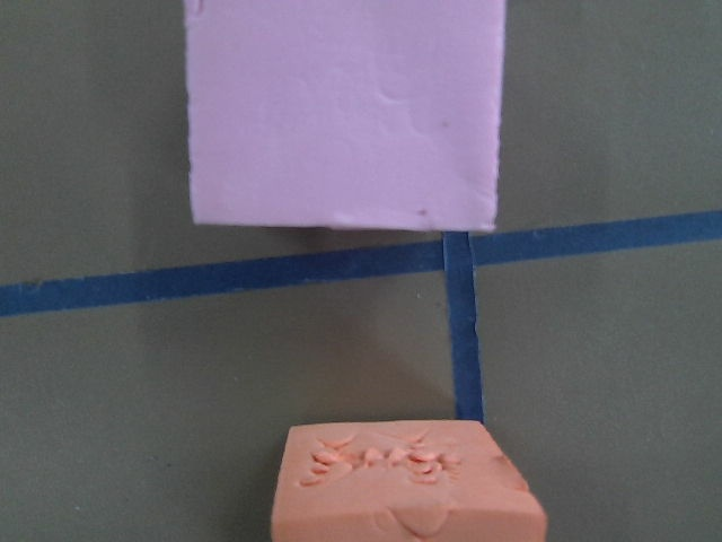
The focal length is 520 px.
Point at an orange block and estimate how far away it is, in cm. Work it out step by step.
Pixel: (401, 487)
Edges: (278, 481), (525, 481)
Size in pixels = 525 − 278 = 247 px
Actual size ≈ 6.0 cm
Depth = focal length × actual size / size in pixels = 520 × 6.0 / 247 = 12.6 cm
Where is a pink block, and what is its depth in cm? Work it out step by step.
Pixel: (344, 112)
Edges: (188, 116), (500, 116)
Size in pixels = 500 − 188 = 312 px
Actual size ≈ 6.1 cm
Depth = focal length × actual size / size in pixels = 520 × 6.1 / 312 = 10.2 cm
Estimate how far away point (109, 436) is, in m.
0.169
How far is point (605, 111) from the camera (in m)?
0.165
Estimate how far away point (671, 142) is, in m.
0.168
